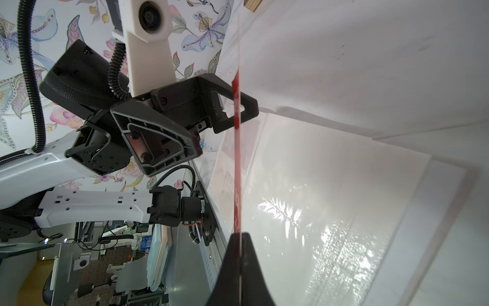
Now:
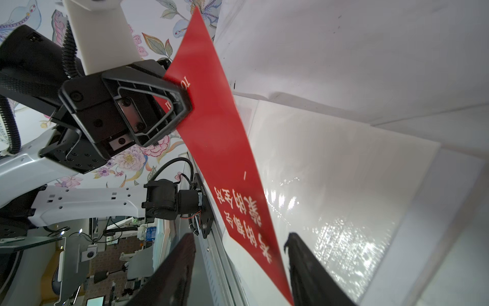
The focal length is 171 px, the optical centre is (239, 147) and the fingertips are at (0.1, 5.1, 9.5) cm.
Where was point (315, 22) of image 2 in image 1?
[322, 47]
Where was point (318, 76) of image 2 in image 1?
[324, 94]
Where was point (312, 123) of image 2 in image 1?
[317, 135]
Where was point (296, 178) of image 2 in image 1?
[304, 185]
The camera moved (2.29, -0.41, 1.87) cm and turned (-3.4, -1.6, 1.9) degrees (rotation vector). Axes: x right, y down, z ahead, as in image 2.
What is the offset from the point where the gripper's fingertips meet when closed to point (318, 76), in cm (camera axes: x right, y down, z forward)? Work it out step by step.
In image 1: (324, 94)
Lens distortion: small
Corrected for the turn = (324, 94) rotated by (3.4, 1.6, -1.9) degrees = (330, 79)
Parallax in x = 330 - 318 = 12 px
Pixels from centre = 330 - 239 = 91 px
Depth = (focal length * move right - pixels from centre * move ahead) / parallax = (171 * 2.29 - 91 * 1.87) / 12 = (391.59 - 170.17) / 12 = 221.42 / 12 = 18.5 cm
Right of the camera ≈ 8.6 cm
Down from the camera ≈ -7.1 cm
From the fingertips = (right, down, depth) - fingertips = (8.6, -7.1, 18.5) - (0.1, 5.1, 9.5) = (8.5, -12.2, 9.0) cm
If I closed now, would that point be between the fingertips? no
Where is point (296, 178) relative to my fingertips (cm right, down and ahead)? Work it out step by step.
In image 1: (304, 185)
Lens distortion: small
Corrected for the turn = (304, 185) rotated by (3.4, 1.6, -1.9) degrees = (310, 173)
Parallax in x = 310 - 296 = 14 px
Pixels from centre = 310 - 239 = 71 px
Depth = (focal length * move right - pixels from centre * move ahead) / parallax = (171 * 2.29 - 71 * 1.87) / 14 = (391.59 - 132.77) / 14 = 258.82 / 14 = 18.5 cm
Right of the camera ≈ 6.3 cm
Down from the camera ≈ 3.2 cm
From the fingertips = (right, down, depth) - fingertips = (6.3, 3.2, 18.5) - (0.1, 5.1, 9.5) = (6.2, -1.9, 9.0) cm
If I closed now, would that point be between the fingertips? no
